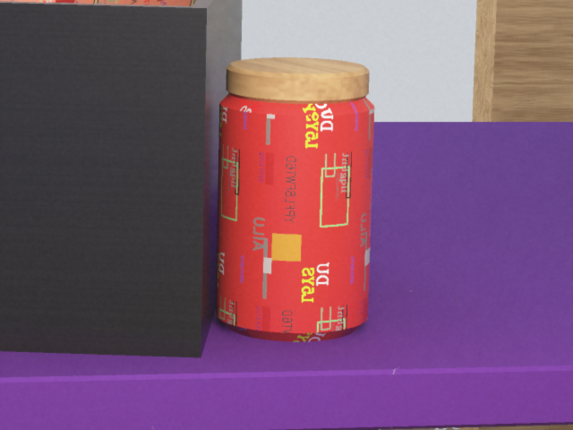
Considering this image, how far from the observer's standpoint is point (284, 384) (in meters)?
1.027

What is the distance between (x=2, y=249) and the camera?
3.422ft

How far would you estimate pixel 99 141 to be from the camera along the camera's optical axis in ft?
3.384

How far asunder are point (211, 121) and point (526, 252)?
31.3 cm

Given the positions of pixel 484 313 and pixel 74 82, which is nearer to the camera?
pixel 74 82

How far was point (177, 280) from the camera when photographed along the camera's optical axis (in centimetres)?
104.3

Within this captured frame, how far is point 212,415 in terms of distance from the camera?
1.024 meters

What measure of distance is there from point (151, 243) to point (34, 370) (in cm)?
8.3

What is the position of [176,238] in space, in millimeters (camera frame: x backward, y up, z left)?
(-1039, -11, 53)

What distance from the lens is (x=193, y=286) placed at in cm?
104.3

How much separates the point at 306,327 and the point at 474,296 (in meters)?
0.150

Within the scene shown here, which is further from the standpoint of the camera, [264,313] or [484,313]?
[484,313]

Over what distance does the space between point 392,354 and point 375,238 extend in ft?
0.944

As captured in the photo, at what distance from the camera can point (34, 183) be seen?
1.036 m

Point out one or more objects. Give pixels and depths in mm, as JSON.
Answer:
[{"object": "jar", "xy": [295, 199], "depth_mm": 1065}]

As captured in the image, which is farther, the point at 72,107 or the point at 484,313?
the point at 484,313

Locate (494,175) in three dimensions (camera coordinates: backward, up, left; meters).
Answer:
(-1.592, 0.029, -0.154)

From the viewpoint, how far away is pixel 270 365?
1.038m
